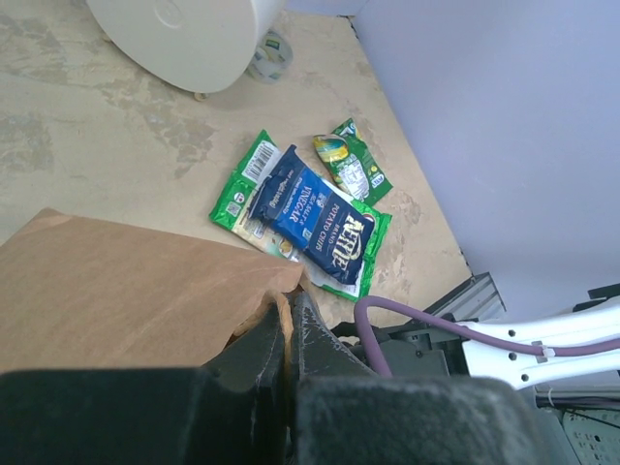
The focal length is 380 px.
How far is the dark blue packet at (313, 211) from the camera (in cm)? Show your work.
Actual size ≈ 20.4 cm
Edges: (267, 178), (364, 248)
Apparent size = sqrt((364 - 267)^2 + (248 - 178)^2) = 120 px
Distance from the camera = focal length * actual size / apparent size = 380 * 20.4 / 120 = 64.6 cm
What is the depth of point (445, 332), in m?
0.305
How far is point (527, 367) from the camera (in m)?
0.294
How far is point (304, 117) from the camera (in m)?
0.736
